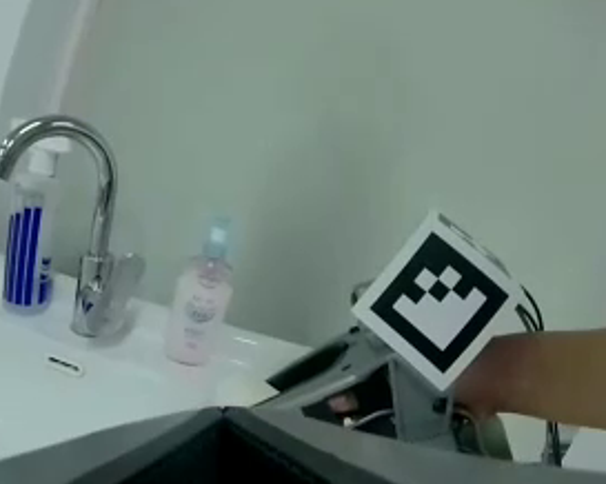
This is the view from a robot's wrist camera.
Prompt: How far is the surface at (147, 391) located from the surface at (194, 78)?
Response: Best guess: 54.5 cm.

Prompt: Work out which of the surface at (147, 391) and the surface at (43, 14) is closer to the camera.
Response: The closer one is the surface at (147, 391).

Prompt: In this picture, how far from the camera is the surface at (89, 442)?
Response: Looks like 6.4 cm.

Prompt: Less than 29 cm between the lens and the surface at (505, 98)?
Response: no

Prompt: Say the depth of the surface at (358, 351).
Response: Roughly 21.8 cm from the viewpoint.

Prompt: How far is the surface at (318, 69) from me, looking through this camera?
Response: Close to 61.3 cm.

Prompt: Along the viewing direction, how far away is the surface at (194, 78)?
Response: The surface at (194, 78) sits about 57.5 cm away.

